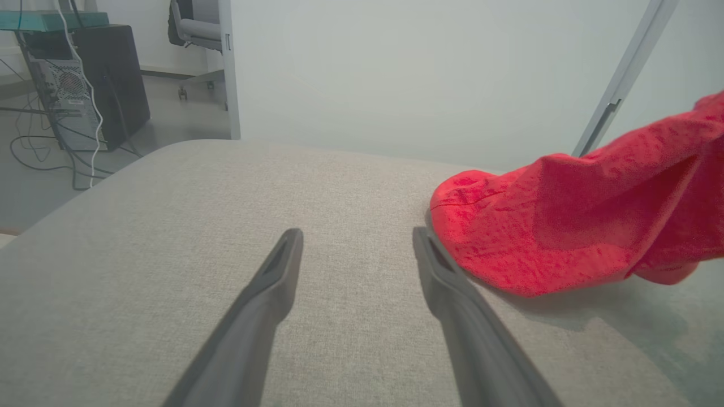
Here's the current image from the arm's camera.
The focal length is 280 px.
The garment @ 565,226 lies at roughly 9 inches from the camera.
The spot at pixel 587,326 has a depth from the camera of 9 inches.
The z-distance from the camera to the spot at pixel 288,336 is 8 inches.
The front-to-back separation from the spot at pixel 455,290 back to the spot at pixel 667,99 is 25 inches.
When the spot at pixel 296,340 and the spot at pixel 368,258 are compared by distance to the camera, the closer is the spot at pixel 296,340.
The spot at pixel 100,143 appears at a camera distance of 41 inches.
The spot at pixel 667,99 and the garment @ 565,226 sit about 35 inches from each other.
